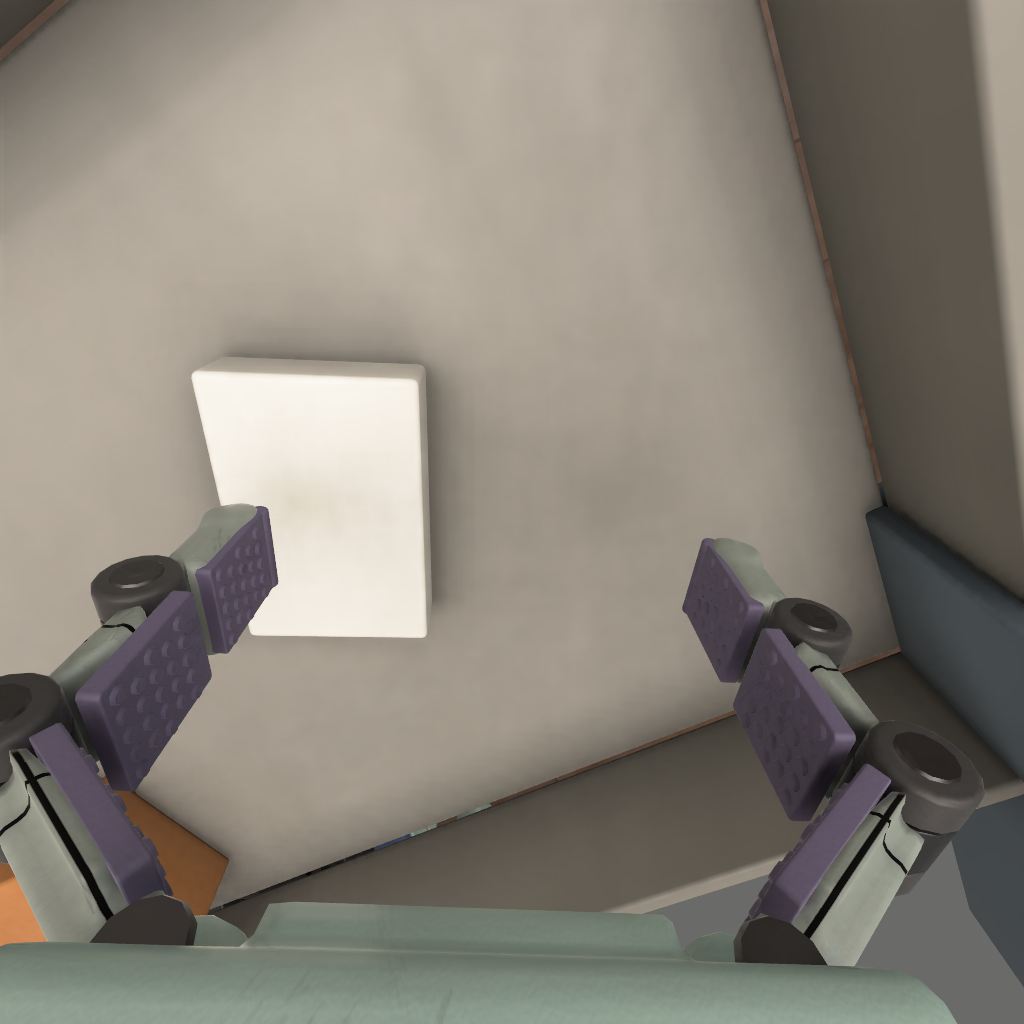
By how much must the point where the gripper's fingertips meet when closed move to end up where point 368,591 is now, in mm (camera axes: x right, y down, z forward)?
(-40, 14, 37)

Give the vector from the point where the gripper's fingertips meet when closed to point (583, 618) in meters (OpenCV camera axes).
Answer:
(0.034, 0.030, 0.071)

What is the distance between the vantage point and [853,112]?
0.380 ft

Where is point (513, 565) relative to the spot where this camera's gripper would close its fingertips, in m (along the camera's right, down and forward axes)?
(0.007, 0.008, 0.058)

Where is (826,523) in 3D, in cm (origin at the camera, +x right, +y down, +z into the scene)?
(11.2, 0.4, 19.4)

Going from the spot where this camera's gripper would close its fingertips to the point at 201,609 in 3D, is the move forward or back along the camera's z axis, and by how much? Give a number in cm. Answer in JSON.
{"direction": "back", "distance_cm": 2.9}

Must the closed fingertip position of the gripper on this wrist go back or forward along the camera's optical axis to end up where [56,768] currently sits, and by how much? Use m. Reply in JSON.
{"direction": "back", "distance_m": 0.071}

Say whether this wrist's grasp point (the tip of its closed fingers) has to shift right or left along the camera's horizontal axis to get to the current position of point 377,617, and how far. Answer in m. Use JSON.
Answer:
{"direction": "left", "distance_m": 0.039}

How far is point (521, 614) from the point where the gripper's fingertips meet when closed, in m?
0.075

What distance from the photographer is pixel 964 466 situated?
0.451 feet

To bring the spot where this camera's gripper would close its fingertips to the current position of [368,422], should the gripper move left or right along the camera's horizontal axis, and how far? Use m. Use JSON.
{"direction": "left", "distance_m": 0.033}

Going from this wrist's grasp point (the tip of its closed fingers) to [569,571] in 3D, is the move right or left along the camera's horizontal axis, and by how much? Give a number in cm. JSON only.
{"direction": "right", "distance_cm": 2.8}

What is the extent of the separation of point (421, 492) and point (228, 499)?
5.6 cm

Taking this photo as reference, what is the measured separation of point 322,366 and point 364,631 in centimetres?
8.7

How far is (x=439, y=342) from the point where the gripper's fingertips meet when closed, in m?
0.067

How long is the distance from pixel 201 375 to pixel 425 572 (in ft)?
0.276

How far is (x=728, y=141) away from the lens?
0.139 meters

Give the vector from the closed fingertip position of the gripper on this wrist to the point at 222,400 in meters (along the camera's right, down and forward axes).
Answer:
(-0.071, -0.042, 0.006)

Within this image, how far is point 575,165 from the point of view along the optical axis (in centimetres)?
14.0

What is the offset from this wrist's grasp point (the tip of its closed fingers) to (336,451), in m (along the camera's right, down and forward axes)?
(-0.043, -0.029, 0.014)
